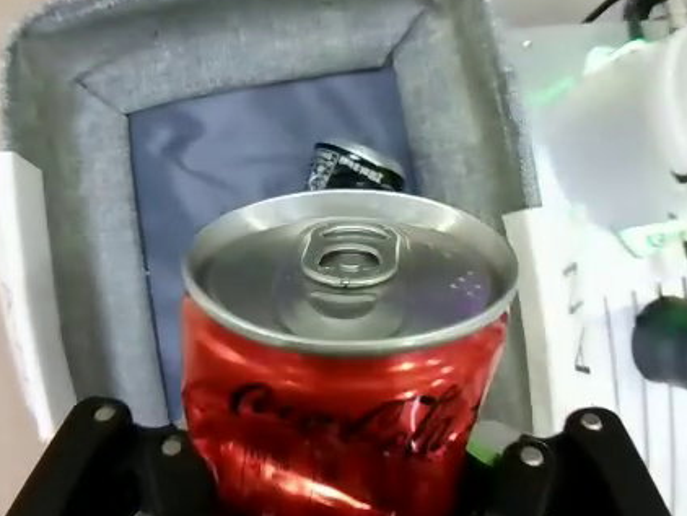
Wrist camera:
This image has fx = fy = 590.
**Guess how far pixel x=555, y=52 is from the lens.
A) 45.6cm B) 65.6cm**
A)

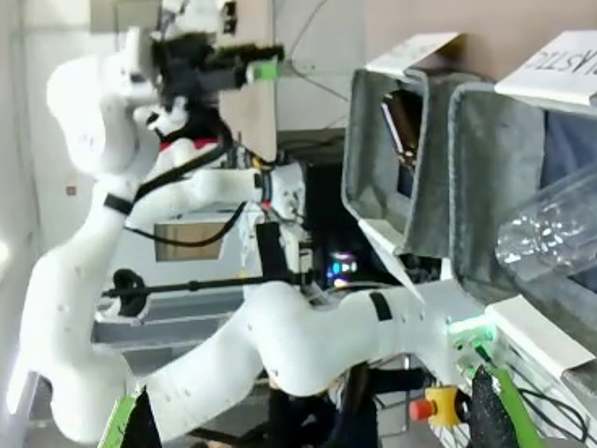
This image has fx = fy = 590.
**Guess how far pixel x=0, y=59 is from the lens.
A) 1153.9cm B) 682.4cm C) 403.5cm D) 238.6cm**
C)

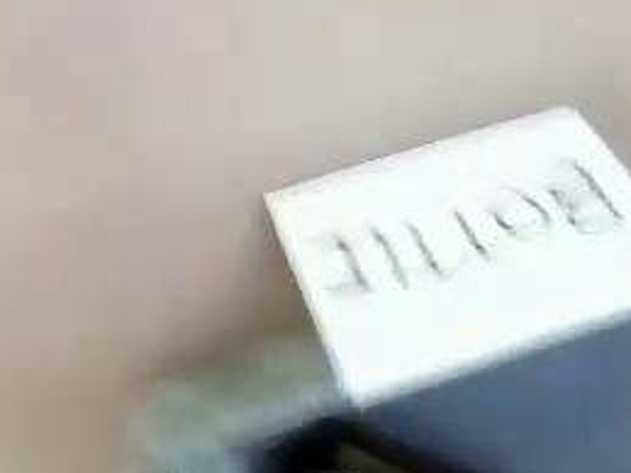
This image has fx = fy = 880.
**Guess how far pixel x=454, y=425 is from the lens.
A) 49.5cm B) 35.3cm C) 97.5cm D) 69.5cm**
B)

